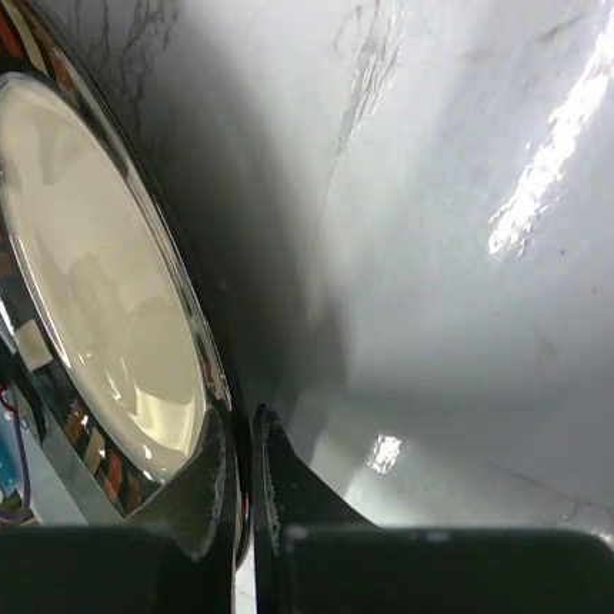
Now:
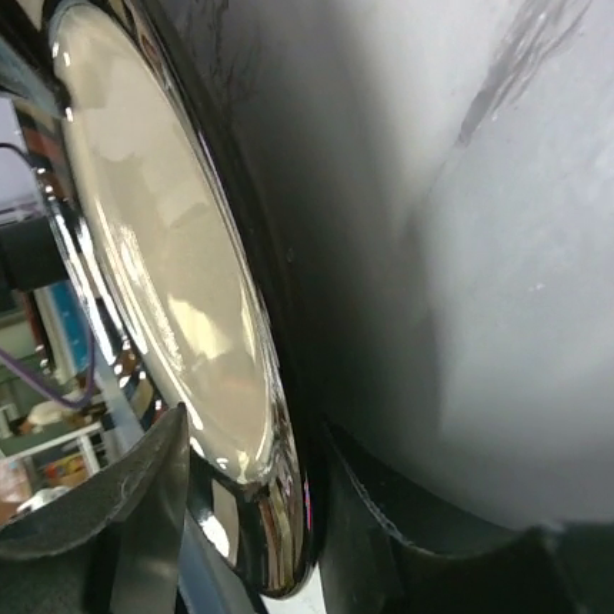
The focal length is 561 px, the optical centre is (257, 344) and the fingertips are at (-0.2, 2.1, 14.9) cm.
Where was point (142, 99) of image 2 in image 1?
[86, 168]
